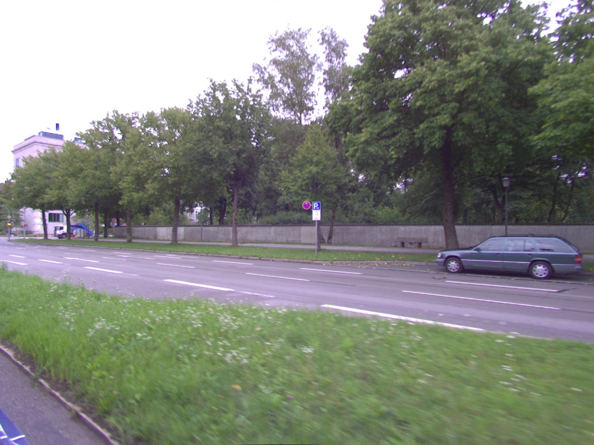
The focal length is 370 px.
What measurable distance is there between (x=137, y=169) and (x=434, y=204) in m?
24.7

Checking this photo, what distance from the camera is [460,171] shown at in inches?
861

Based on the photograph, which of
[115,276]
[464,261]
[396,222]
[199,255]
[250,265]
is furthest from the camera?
[396,222]

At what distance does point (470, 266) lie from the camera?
47.0 ft

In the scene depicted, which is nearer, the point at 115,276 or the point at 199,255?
the point at 115,276

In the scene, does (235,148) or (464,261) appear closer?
(464,261)

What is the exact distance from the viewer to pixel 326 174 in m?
23.5

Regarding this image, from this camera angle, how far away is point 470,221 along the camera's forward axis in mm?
30173

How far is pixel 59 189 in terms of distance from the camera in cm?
4094

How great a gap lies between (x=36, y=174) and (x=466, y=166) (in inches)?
1889

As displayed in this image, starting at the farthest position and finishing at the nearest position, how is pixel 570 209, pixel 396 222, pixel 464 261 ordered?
1. pixel 396 222
2. pixel 570 209
3. pixel 464 261

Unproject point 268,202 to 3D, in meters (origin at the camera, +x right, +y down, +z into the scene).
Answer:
(-4.89, -3.38, 62.96)

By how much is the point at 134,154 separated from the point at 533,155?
90.0 ft

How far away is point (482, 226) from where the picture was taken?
89.9ft

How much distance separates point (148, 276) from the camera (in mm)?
11928

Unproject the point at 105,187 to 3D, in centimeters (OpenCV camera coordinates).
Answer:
(-1830, -322, 3468)

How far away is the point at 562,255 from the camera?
12561mm

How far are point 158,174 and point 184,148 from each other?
4.36 m

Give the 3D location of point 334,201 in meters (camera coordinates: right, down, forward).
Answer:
(2.24, -1.23, 22.34)

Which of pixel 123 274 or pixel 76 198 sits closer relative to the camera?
pixel 123 274

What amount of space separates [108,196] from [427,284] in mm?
32590

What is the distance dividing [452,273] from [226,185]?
20.6m

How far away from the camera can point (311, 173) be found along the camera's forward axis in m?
22.0
